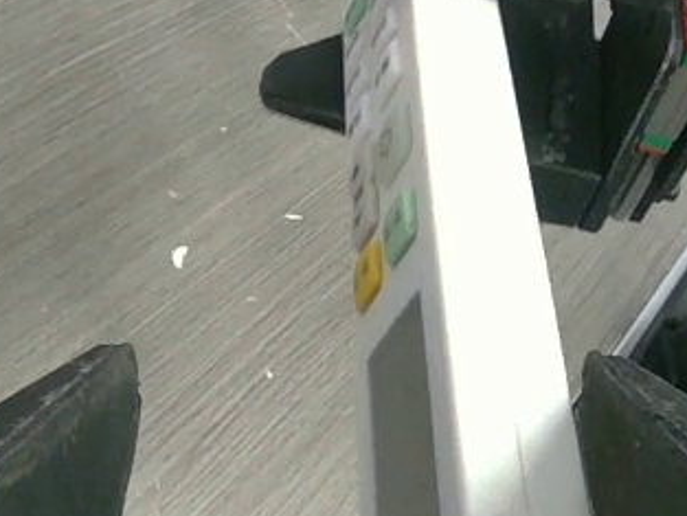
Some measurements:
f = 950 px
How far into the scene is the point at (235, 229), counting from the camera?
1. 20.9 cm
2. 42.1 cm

2

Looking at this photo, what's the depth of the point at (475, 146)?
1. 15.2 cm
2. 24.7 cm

1

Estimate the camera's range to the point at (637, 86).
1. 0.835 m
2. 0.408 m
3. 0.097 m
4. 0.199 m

4

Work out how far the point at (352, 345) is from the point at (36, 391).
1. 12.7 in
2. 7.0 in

1

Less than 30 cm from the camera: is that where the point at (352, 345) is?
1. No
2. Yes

1

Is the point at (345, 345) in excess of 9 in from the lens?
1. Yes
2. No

1

